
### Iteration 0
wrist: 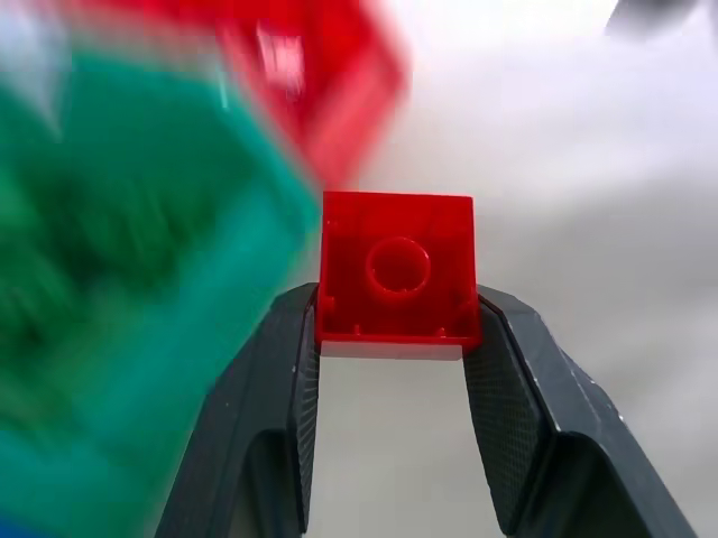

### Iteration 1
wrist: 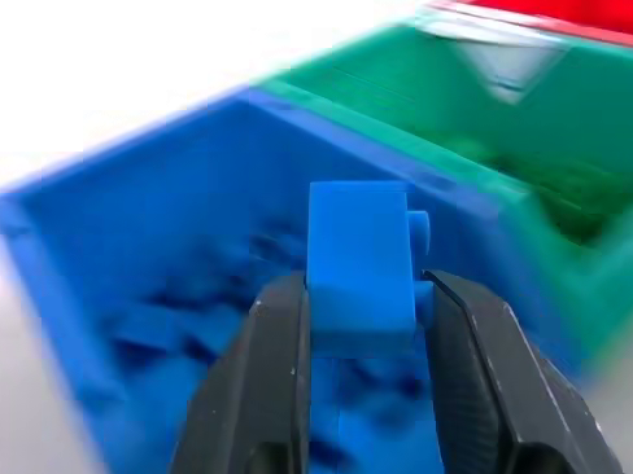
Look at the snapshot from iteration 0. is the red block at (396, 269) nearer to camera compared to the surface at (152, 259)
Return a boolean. true
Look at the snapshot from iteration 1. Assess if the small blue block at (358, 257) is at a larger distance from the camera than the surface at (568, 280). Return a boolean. false
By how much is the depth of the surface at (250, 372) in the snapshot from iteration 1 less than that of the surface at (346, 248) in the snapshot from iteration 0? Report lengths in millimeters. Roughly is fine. 32 mm
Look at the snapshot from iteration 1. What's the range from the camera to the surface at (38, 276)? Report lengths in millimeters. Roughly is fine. about 181 mm
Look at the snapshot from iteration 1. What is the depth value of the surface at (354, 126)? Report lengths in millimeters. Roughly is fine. about 224 mm
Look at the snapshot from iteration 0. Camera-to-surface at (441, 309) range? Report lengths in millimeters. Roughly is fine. about 91 mm
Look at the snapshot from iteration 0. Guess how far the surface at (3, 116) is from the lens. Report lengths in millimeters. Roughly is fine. about 169 mm
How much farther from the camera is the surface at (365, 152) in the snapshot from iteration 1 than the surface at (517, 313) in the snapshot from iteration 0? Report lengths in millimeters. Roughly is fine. 126 mm
